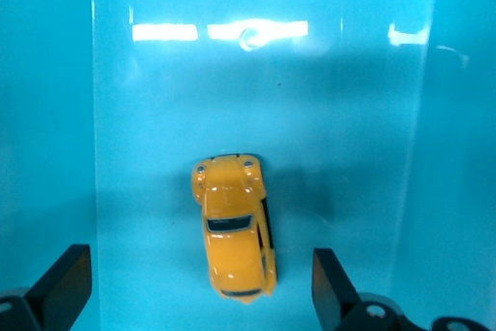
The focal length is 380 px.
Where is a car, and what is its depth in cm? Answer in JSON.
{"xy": [234, 227], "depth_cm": 23.8}
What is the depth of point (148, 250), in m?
0.290
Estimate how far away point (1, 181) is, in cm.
18.9
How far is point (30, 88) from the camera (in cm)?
20.7
